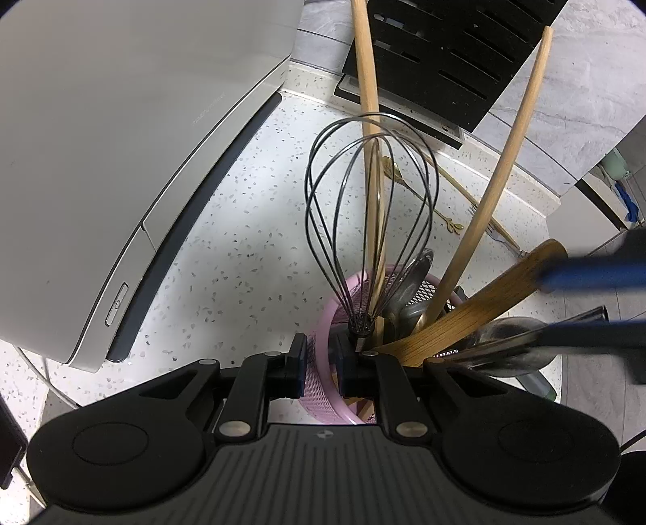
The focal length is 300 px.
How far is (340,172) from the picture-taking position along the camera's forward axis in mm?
305

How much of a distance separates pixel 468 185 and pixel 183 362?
1.247 ft

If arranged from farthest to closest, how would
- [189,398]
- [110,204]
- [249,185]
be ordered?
[249,185] → [110,204] → [189,398]

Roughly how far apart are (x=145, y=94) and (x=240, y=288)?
0.510 ft

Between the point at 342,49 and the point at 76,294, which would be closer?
the point at 76,294

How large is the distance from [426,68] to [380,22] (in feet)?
0.216

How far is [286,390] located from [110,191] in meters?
0.121

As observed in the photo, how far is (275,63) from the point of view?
0.261m

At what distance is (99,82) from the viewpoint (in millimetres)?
73

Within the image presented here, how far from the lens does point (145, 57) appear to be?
0.297 feet

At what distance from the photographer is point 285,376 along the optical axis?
0.097 meters

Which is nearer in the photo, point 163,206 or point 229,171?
point 163,206

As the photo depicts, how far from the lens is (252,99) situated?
25.6 cm

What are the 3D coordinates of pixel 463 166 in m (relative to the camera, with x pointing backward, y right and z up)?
(-0.375, 0.194, 0.143)

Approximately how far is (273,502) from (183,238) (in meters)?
0.227

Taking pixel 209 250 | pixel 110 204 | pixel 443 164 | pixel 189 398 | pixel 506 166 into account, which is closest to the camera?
pixel 189 398

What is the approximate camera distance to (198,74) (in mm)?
144

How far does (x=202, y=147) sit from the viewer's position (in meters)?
0.202

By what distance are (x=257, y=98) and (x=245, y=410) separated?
0.295 m

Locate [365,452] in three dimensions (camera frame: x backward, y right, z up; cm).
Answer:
(-5.2, 0.8, -3.7)

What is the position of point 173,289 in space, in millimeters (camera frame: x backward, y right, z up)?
(-211, -116, -16)

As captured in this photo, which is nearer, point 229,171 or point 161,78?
point 161,78

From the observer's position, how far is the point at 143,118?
0.379ft
